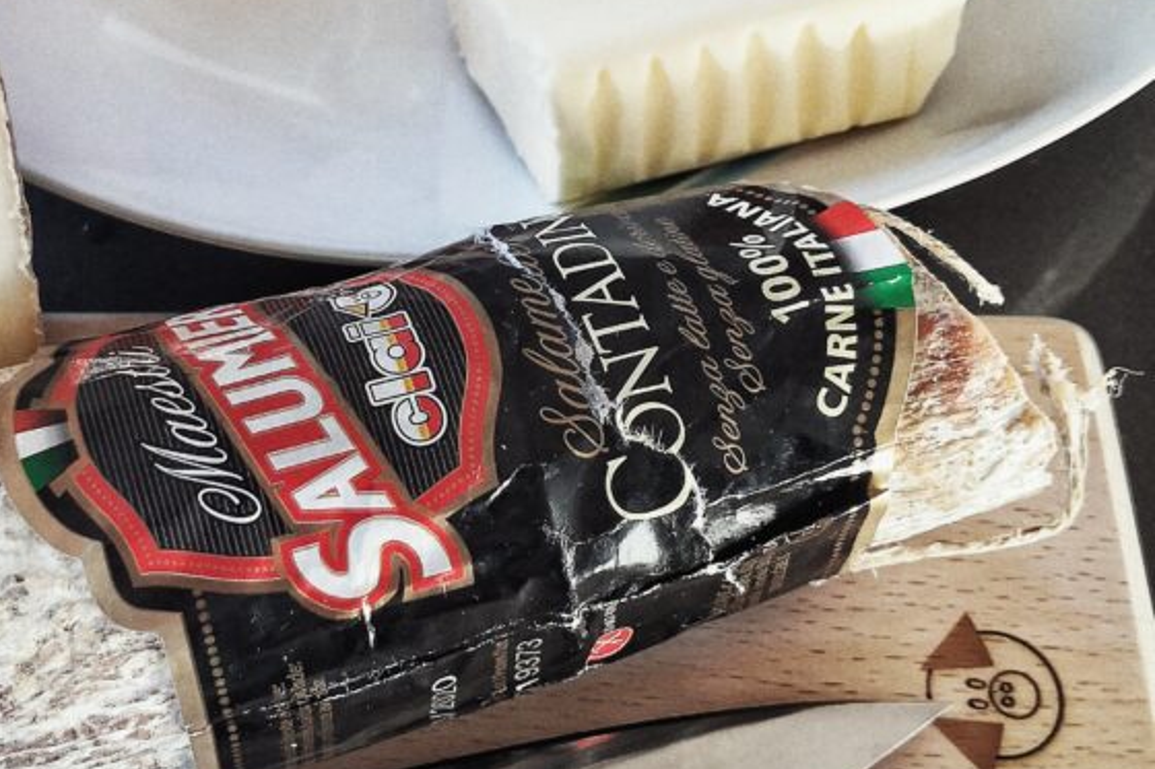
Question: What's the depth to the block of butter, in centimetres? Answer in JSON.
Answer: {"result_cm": 50.2}

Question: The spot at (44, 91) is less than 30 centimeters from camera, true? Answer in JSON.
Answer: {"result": false}

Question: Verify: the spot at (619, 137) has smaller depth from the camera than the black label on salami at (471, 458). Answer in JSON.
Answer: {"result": false}

